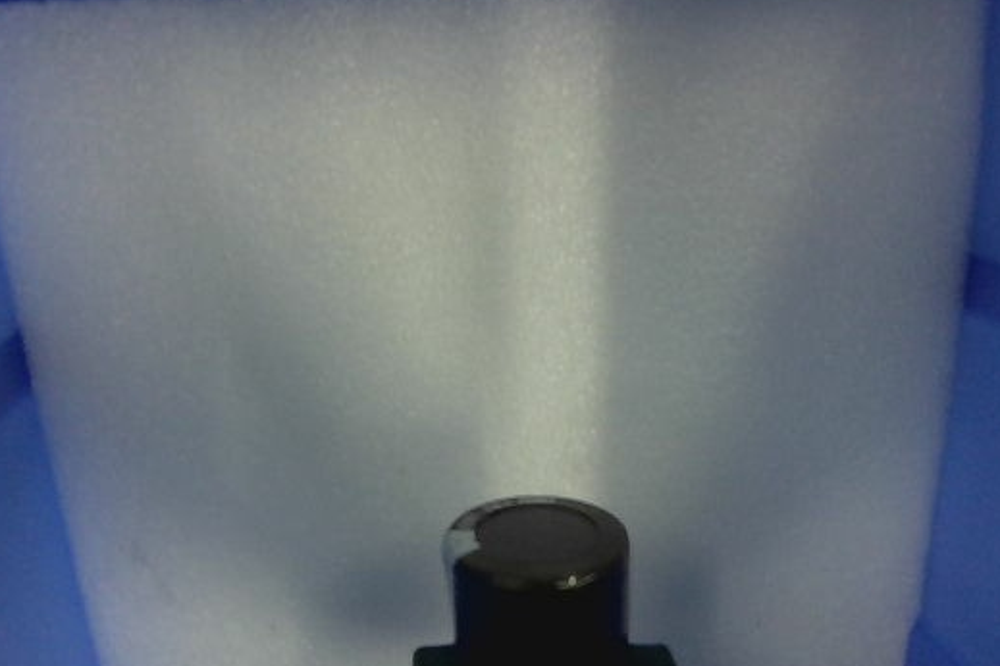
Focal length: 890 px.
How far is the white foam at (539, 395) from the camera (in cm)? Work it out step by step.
Physical span ~ 19.8 cm
Edges: (42, 414), (949, 380)
Span in pixels = sqrt((949 - 42)**2 + (414 - 380)**2) = 908 px
Distance = focal length * physical span / span in pixels = 890 * 19.8 / 908 = 19.4 cm
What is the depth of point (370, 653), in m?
0.209
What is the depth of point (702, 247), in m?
0.186
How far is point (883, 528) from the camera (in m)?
0.214
